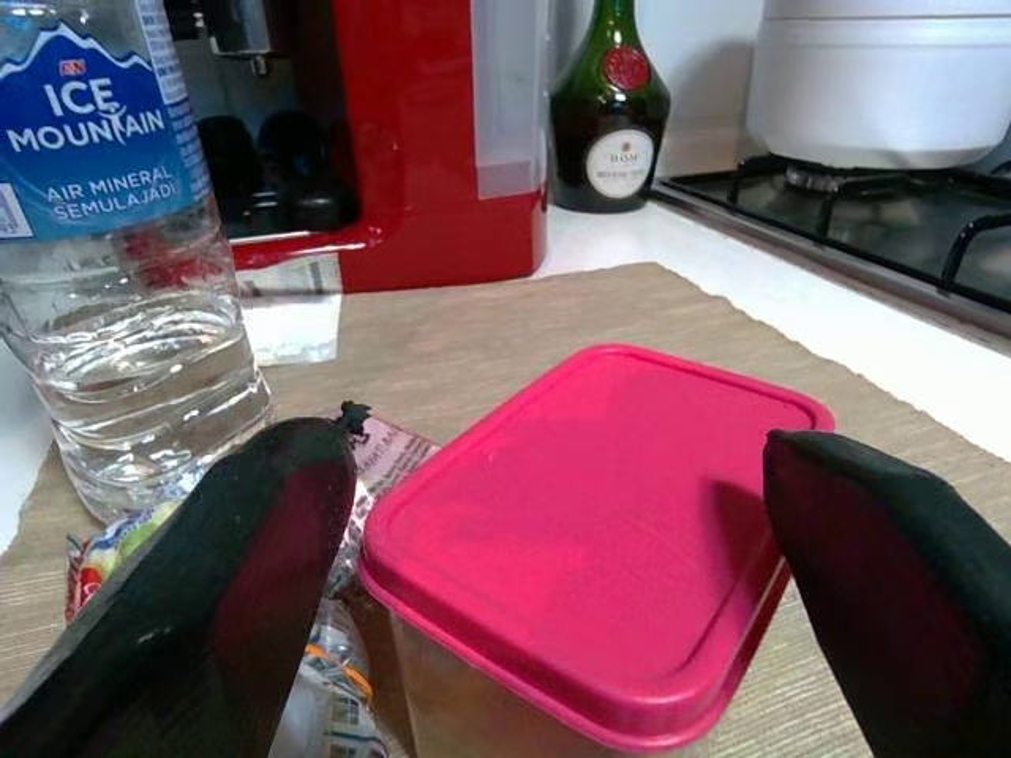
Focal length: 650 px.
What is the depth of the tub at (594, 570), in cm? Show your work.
Actual size: about 6.5 cm
Endpoints: (374, 505), (770, 622)
Size in pixels = sqrt((770 - 374)^2 + (622 - 505)^2) = 413 px
Depth = focal length * actual size / size in pixels = 650 * 6.5 / 413 = 10.2 cm
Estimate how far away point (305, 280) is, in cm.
34.5
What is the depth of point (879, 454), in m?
0.082
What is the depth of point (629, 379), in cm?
14.6
